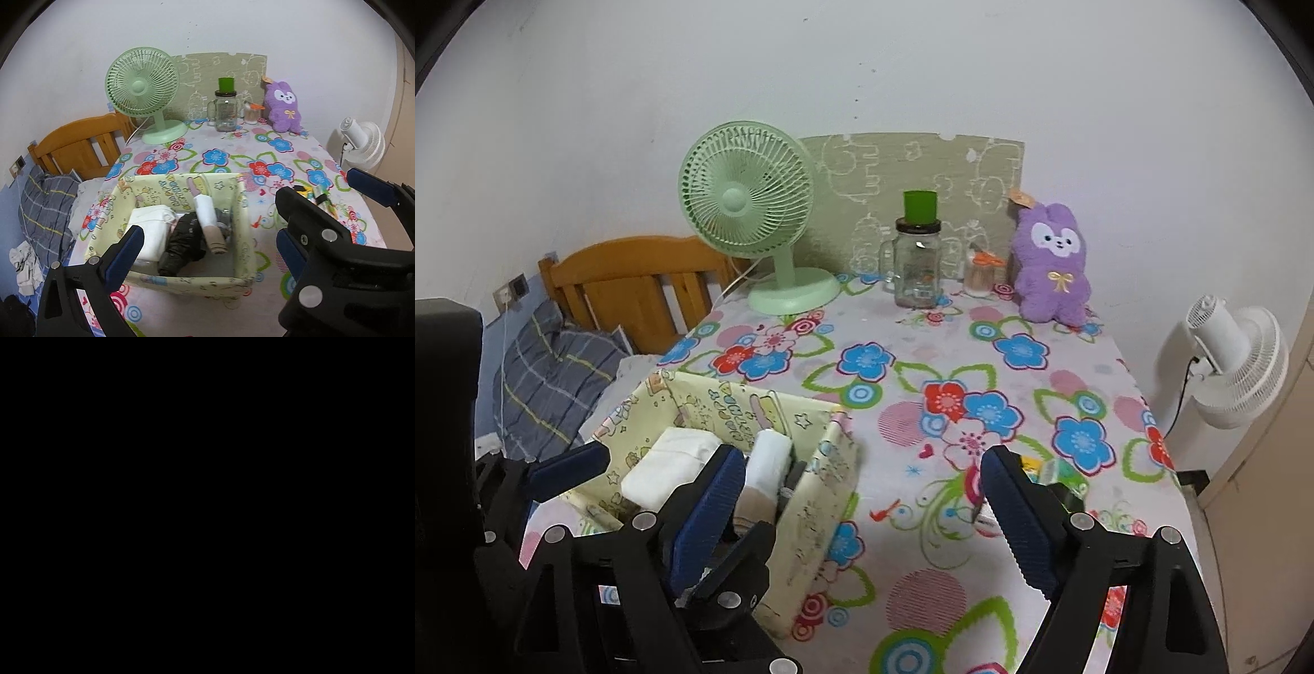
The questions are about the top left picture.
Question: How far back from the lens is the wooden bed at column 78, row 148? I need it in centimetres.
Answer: around 63 cm

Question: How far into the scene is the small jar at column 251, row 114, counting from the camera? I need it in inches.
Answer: around 22 in

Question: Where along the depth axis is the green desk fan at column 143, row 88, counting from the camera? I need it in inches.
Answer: around 13 in

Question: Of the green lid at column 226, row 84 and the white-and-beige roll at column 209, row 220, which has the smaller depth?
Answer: the white-and-beige roll

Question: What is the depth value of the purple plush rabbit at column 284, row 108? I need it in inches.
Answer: around 19 in

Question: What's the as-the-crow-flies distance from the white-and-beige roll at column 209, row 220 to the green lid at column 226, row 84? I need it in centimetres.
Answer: around 43 cm

